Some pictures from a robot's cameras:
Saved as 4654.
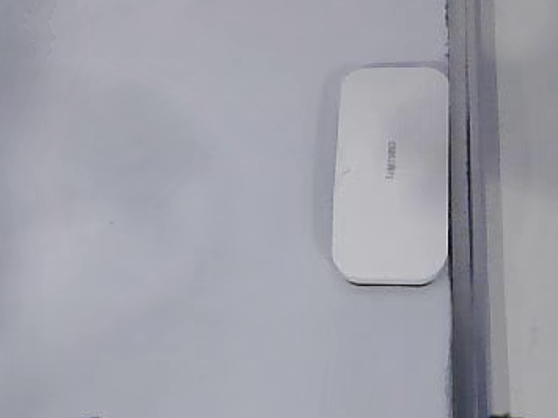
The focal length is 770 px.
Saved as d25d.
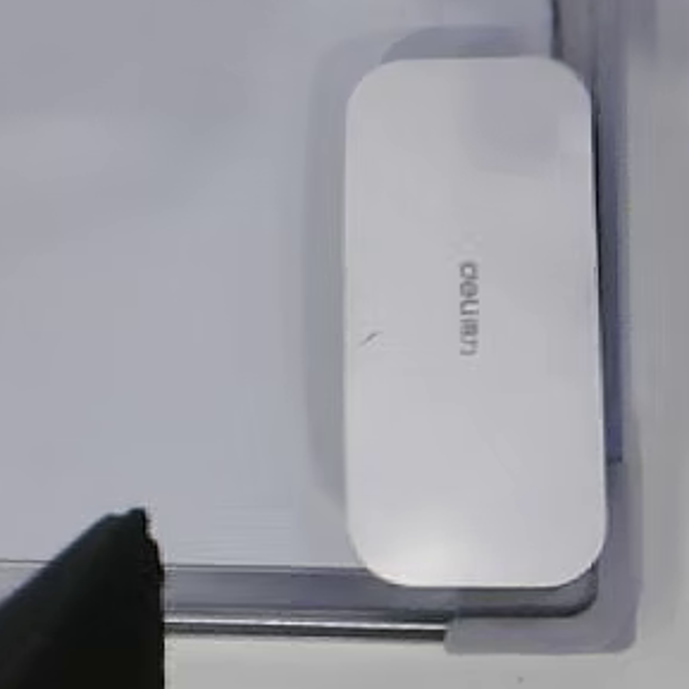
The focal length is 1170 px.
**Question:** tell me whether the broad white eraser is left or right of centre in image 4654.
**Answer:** Right

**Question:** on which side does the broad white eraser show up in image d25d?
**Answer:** Right

